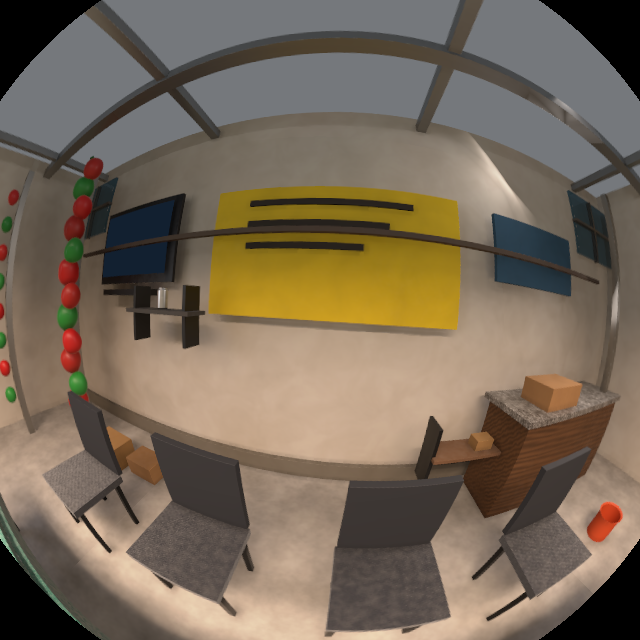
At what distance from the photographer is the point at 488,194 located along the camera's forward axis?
58.62 inches

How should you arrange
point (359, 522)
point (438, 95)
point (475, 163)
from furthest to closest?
point (475, 163), point (438, 95), point (359, 522)

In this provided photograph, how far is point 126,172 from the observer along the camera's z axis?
1843 millimetres

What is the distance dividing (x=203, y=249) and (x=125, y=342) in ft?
4.83

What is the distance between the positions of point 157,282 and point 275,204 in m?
1.26

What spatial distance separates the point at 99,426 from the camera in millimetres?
801

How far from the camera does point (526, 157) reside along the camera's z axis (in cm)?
136.2

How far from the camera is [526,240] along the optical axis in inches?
53.72

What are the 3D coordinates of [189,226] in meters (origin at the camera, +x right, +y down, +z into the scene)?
(-1.193, -0.855, 1.790)

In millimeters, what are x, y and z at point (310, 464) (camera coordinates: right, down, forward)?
(-84, 1275, 1791)

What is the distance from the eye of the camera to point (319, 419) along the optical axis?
1797 mm

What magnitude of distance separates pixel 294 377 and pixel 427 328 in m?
1.10

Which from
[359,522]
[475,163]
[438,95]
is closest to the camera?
[359,522]

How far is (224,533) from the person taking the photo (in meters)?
0.72

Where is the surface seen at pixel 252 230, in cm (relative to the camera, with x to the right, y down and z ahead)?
(-47.2, -62.5, 150.6)

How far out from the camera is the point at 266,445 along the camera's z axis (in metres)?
1.87

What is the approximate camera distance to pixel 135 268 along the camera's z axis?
1.71 meters

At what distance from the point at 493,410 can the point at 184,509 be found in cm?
223.9

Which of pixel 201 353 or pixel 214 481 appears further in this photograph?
pixel 201 353

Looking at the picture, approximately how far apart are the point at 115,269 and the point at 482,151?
3.87 meters

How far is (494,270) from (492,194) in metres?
0.72

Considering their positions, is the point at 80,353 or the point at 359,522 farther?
the point at 80,353

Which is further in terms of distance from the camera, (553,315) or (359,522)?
(553,315)
